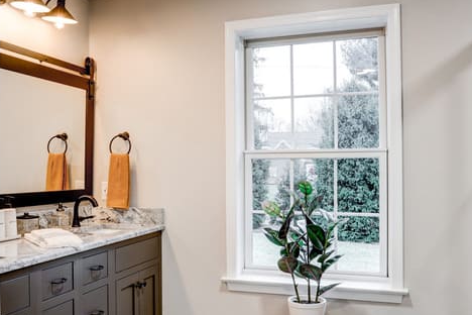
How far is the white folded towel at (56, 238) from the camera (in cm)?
249.4
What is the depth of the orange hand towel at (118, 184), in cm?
339.1
